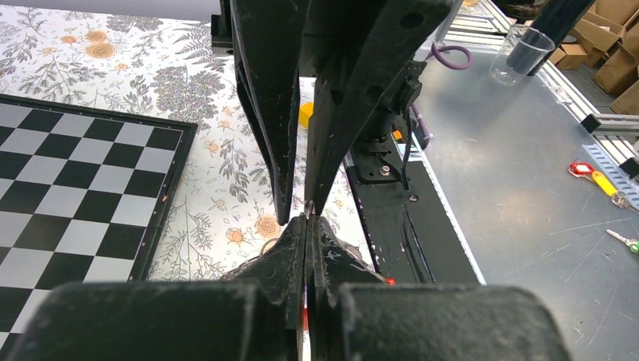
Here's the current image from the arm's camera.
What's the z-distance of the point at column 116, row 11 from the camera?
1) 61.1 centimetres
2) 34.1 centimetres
1
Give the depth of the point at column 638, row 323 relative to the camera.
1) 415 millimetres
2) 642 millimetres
1
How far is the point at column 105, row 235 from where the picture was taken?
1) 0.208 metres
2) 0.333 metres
2
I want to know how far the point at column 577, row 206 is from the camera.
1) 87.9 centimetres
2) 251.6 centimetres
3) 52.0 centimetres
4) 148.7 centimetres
3
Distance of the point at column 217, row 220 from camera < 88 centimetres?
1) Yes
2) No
1
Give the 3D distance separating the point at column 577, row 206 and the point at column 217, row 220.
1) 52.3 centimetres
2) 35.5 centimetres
1
